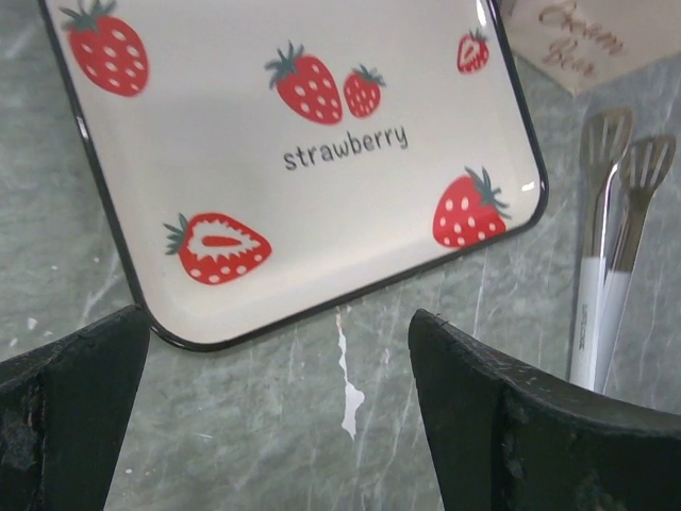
<question>Suppose you drive the end effector forward by 500 mm. Would you still come up short of the tall cream paper bag at (588, 39)? Write 1 for yes and 0 for no.</question>
<answer>0</answer>
<question>What is the forward (approach-axis) distance from the jaw tips to the tray at (306, 132)? Tell me briefly.</question>
<answer>The axial distance from the jaws to the tray at (306, 132) is 197 mm.</answer>
<question>Relative to where the hand is now, is the tray at (306, 132) left or right? Tell me briefly.</question>
<answer>Measured against the claw, the tray at (306, 132) lies right.</answer>
